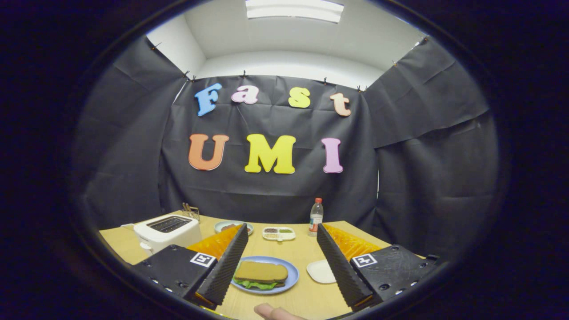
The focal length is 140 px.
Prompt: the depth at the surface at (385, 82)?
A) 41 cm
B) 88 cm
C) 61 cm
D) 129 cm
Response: B) 88 cm

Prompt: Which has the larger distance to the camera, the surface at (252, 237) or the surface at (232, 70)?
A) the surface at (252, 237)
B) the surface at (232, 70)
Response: B) the surface at (232, 70)

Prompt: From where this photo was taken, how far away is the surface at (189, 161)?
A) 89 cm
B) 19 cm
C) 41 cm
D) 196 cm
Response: A) 89 cm

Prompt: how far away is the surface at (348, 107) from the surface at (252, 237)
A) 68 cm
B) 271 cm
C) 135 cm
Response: C) 135 cm

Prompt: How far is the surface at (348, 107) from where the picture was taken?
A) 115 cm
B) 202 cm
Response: A) 115 cm

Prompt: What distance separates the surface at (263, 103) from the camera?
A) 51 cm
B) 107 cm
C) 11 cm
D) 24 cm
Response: B) 107 cm

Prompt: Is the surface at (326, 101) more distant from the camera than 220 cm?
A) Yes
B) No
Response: B) No

